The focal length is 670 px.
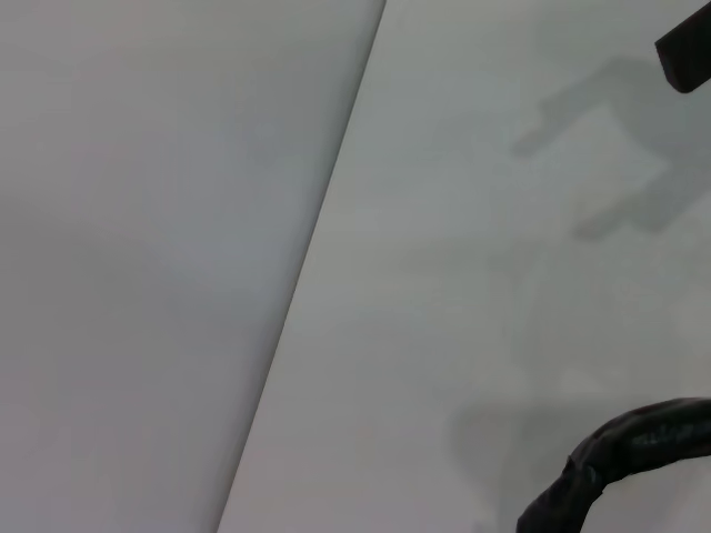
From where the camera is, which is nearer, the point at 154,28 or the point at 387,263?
the point at 154,28

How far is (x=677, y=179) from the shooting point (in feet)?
1.150

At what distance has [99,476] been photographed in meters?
0.353

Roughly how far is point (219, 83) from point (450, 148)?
0.148 meters

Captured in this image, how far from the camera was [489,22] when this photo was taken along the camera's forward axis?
456 millimetres

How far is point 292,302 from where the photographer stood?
1.473 feet

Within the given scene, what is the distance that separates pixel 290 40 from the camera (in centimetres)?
44.5

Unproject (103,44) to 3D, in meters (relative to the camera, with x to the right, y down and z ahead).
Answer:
(-0.119, -0.110, 0.333)

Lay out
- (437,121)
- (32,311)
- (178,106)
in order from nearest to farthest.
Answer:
(32,311) → (178,106) → (437,121)

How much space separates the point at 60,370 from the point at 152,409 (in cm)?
6.4

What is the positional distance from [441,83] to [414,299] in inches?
6.08

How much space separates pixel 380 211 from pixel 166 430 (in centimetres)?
18.7

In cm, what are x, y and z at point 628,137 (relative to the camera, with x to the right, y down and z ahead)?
(15.3, -7.2, 37.3)

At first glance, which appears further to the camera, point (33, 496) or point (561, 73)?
point (561, 73)

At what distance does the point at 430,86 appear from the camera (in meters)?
0.461

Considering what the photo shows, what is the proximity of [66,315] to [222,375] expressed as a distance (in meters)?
0.117

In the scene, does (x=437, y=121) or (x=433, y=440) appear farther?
(x=437, y=121)

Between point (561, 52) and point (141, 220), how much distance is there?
26.8cm

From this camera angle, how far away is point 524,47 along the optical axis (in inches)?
17.05

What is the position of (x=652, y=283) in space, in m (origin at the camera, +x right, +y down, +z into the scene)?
(0.150, 0.007, 0.336)

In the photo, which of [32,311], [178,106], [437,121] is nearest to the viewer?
[32,311]

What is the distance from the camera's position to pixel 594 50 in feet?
1.332

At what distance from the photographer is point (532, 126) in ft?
1.335
